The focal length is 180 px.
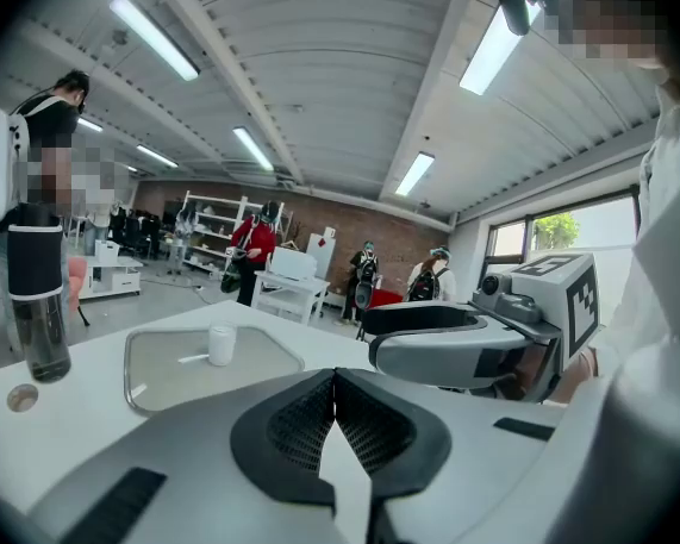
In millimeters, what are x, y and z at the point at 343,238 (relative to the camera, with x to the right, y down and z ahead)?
(85, -787, 4206)

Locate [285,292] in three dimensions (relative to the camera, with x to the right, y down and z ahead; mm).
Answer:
(-610, 225, 1950)

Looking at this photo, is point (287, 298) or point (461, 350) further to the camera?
point (287, 298)

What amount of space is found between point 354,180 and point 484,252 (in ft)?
10.00

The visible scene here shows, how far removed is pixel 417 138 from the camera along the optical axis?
1990 millimetres

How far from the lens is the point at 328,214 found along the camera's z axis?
13.786 ft

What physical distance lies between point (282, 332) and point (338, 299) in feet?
11.96

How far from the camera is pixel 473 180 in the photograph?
2393 mm

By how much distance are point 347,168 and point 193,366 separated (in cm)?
379.0

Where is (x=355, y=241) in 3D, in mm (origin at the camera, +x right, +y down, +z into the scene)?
(364, -729, 4200)

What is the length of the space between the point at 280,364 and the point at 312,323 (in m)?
2.60

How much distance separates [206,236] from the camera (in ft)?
12.92

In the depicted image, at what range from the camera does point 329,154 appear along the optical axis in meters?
2.94

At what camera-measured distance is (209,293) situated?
2690 mm

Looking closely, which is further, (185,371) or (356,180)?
(356,180)

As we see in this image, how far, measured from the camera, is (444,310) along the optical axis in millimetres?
157

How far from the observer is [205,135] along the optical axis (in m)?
2.63

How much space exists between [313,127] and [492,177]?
2.82 metres

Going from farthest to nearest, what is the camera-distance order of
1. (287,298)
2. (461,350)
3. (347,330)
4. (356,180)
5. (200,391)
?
1. (356,180)
2. (347,330)
3. (287,298)
4. (200,391)
5. (461,350)

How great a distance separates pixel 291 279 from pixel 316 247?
2134 millimetres

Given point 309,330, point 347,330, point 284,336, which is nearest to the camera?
point 284,336

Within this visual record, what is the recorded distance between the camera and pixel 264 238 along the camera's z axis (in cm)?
175.5

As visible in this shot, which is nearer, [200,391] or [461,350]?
[461,350]
